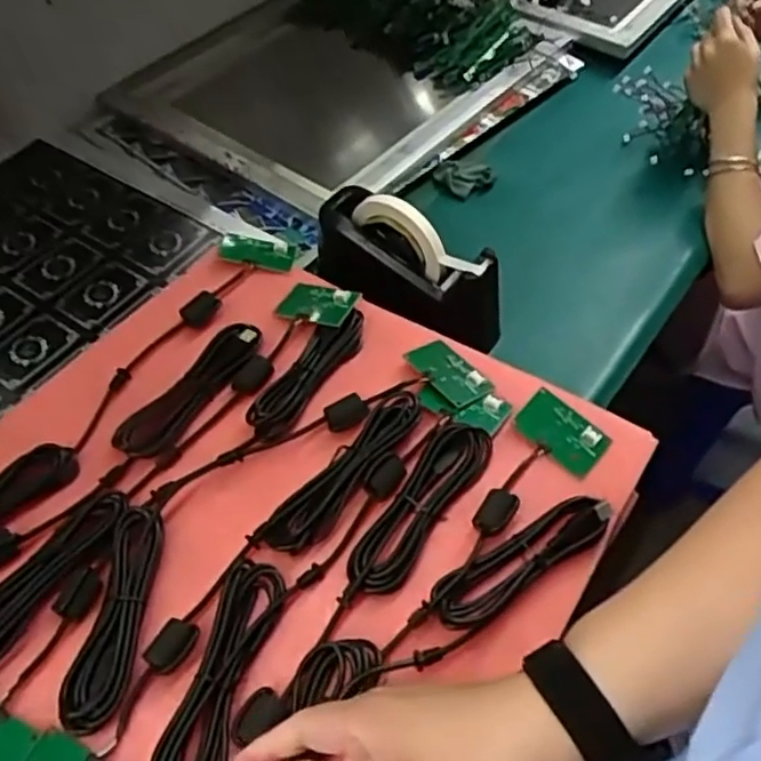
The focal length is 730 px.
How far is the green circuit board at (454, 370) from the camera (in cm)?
60.7
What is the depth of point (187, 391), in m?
0.575
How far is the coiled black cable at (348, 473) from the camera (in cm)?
54.1
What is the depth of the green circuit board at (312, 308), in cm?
65.3
